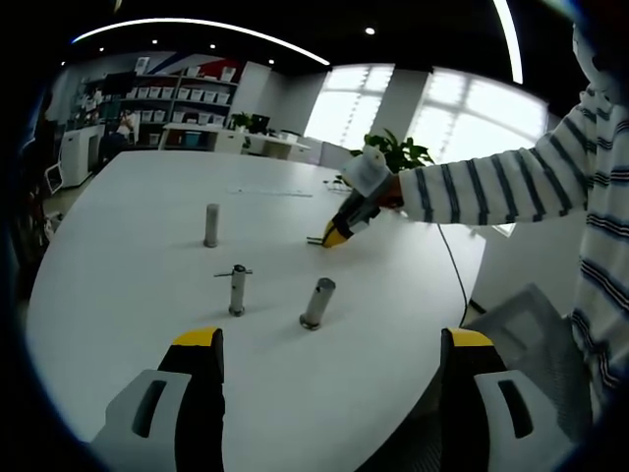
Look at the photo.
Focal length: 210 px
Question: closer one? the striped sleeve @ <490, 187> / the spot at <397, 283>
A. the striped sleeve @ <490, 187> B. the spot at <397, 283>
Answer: A. the striped sleeve @ <490, 187>

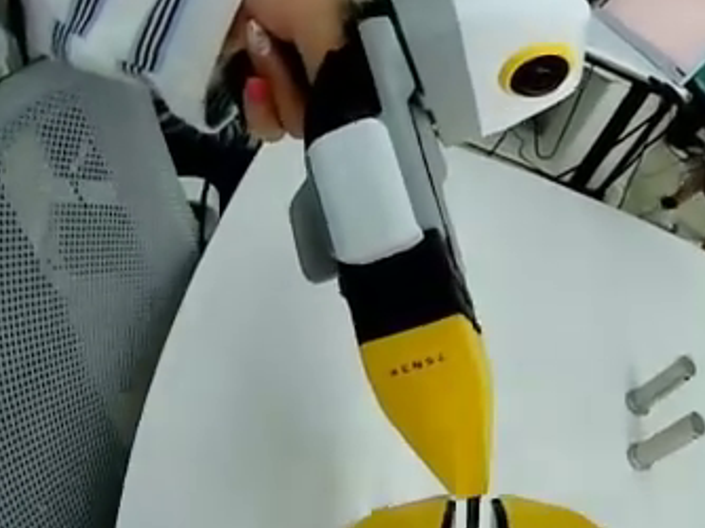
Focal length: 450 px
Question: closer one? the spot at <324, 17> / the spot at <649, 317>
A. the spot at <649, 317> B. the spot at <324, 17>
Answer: B. the spot at <324, 17>

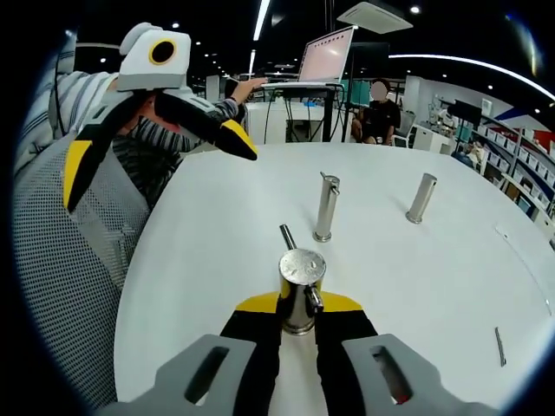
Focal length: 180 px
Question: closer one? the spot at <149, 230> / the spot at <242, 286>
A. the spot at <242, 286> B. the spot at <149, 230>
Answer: A. the spot at <242, 286>

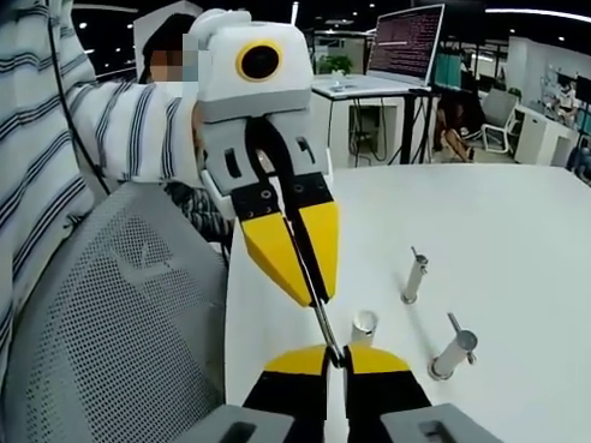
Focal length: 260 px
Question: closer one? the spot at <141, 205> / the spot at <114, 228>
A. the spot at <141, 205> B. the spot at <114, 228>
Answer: B. the spot at <114, 228>

